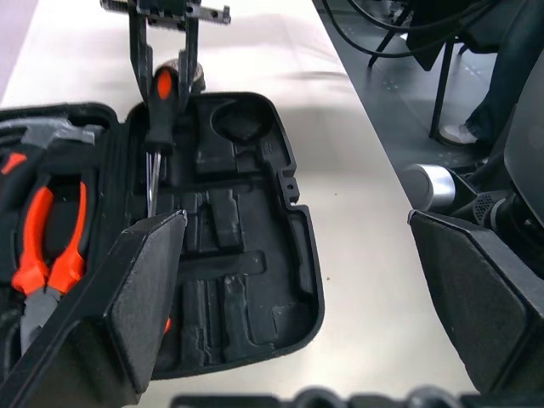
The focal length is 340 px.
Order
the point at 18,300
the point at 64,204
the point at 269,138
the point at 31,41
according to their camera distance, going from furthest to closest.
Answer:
the point at 31,41, the point at 269,138, the point at 64,204, the point at 18,300

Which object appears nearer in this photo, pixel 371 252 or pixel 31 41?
pixel 371 252

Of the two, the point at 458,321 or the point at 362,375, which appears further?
the point at 362,375

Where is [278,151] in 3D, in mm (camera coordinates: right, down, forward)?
(2, -46, 295)

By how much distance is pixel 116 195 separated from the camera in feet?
0.829

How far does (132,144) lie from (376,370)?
0.258 metres

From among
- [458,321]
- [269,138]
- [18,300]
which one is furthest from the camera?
[269,138]

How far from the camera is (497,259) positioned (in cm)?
6.6

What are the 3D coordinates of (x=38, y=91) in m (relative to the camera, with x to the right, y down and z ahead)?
(-0.248, -0.118, 0.343)

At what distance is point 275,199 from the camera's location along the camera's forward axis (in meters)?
0.269

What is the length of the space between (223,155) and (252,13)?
0.275 meters

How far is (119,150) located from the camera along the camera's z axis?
0.276 m

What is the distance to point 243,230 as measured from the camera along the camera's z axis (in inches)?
10.19

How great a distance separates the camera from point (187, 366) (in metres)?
0.199

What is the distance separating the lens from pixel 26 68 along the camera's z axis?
362mm

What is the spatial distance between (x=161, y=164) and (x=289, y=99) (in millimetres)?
162

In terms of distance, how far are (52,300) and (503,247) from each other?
24.4 centimetres

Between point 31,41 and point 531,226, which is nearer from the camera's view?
point 531,226

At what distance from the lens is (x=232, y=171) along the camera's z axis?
28.0cm

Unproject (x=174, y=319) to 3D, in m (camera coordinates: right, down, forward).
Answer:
(-0.066, 0.075, 0.218)

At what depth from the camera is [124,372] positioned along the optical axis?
66 millimetres

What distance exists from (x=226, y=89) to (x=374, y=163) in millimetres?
176

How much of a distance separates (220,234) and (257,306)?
58 millimetres
